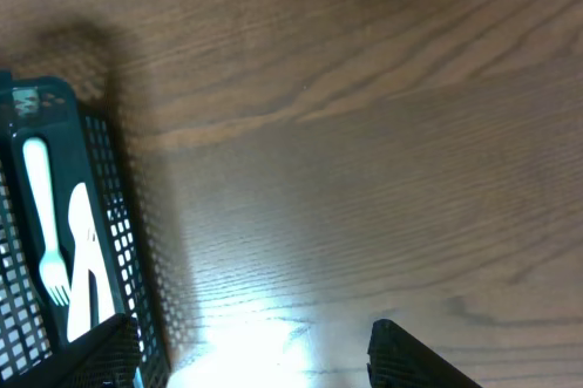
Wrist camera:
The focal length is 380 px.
Operator: hmm, the fork seen at x=52, y=269... left of my hand or right? Answer in a sentence.
Robot: I'm going with left.
Operator: How far must the jaws travel forward to reach the level of the fork seen at x=52, y=269? Answer in a sentence.
Robot: The fork seen at x=52, y=269 is 22.0 centimetres ahead.
